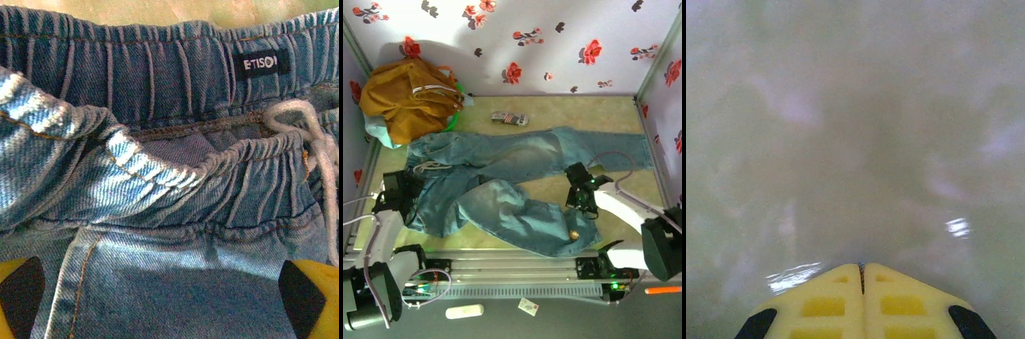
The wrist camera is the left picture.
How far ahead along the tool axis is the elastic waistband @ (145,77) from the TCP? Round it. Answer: The elastic waistband @ (145,77) is 0.07 m ahead.
